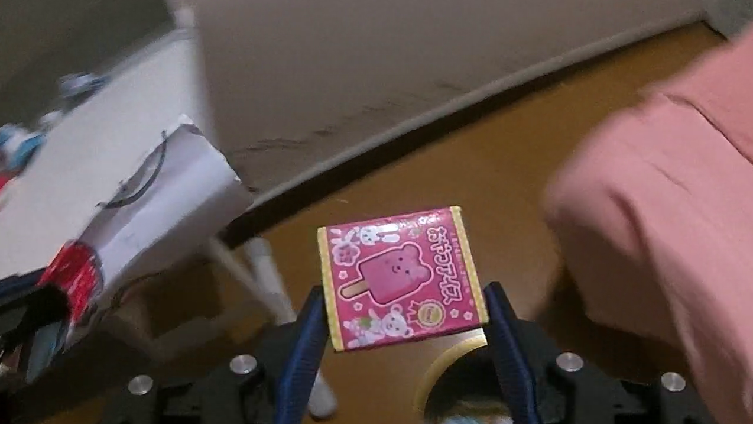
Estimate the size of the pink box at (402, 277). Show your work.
Real span ≈ 4.6 cm
Edges: (324, 290), (473, 267)
Span in pixels = √((473 - 324)² + (290 - 267)²) = 151 px
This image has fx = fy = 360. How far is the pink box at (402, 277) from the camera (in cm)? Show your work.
Distance from the camera = focal length × real span / span in pixels = 360 × 4.6 / 151 = 11.0 cm
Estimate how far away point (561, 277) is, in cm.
79.4
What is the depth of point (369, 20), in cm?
74.9
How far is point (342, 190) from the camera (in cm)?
104.0
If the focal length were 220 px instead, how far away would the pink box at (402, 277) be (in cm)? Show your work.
Distance from the camera = focal length × real span / span in pixels = 220 × 4.6 / 151 = 6.7 cm
